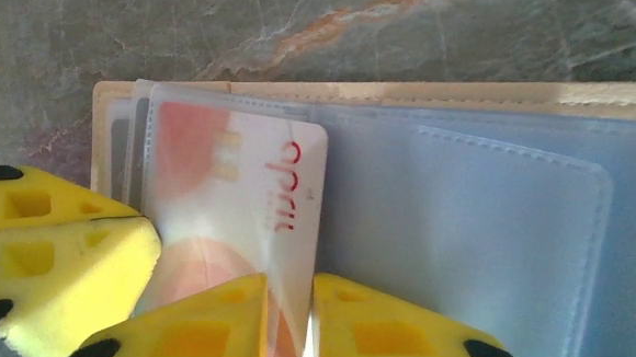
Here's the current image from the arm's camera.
The separation between the fingertips and the tan wallet at 605,99 measures 69 mm.
